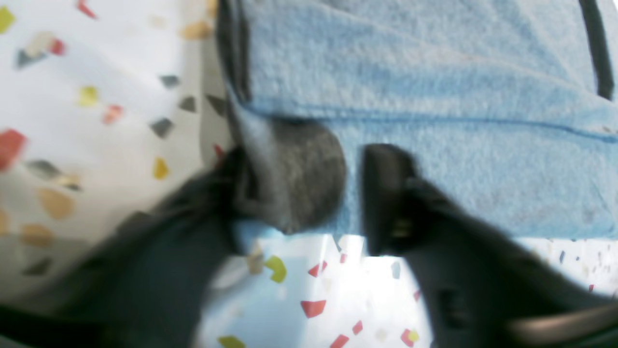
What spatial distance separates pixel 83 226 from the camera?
0.280ft

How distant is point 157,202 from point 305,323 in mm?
75

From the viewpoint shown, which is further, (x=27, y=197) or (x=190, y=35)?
(x=190, y=35)

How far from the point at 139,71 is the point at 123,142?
26 mm

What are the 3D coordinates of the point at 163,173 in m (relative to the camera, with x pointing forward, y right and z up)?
(0.095, -0.054, 0.001)

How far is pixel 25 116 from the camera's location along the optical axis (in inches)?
3.13

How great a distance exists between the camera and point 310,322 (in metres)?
0.110

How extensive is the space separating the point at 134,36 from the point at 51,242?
7.4cm

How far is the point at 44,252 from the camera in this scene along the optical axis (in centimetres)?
8.1

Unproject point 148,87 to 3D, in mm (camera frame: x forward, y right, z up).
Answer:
(94, -59, 32)

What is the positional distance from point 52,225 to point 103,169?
2.2 cm

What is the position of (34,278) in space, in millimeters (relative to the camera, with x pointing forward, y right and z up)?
(80, -87, -32)

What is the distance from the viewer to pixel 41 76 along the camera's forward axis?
3.19 inches

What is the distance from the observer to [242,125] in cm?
9.9

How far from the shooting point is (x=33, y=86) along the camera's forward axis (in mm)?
80

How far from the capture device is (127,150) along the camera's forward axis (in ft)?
0.296

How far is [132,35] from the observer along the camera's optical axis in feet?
0.298

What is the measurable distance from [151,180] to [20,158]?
1.43 inches

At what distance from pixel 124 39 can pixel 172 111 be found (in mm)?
28
